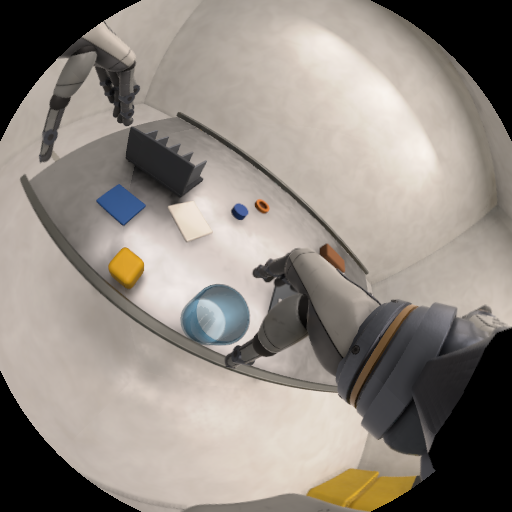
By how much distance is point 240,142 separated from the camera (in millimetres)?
2203

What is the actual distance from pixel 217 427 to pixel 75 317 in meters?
1.148

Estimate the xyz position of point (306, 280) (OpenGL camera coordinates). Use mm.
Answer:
(32, -15, -102)

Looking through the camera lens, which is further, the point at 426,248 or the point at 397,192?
the point at 426,248

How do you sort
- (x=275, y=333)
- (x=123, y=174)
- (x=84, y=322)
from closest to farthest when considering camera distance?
(x=275, y=333), (x=123, y=174), (x=84, y=322)

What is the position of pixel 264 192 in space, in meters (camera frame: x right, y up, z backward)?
(0.032, 0.237, -0.600)

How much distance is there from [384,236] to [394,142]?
5.708 ft

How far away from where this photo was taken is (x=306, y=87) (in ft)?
4.440

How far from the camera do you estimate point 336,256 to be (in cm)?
61.5

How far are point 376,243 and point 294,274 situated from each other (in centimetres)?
350.0

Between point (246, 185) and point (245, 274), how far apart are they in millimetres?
337

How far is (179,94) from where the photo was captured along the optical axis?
1668 millimetres

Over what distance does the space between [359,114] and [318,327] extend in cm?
270.3

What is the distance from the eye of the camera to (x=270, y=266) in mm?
173

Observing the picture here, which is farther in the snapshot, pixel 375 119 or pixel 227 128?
pixel 227 128

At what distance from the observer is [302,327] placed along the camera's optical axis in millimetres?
90

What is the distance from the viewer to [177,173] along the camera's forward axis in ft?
1.027

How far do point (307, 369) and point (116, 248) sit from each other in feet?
1.632

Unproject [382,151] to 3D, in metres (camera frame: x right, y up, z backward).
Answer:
(1.824, 1.507, -1.616)

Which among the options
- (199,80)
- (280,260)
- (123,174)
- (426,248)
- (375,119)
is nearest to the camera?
(280,260)

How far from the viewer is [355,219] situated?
2.558 meters

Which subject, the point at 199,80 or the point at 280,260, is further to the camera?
the point at 199,80

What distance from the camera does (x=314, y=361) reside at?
0.370 m
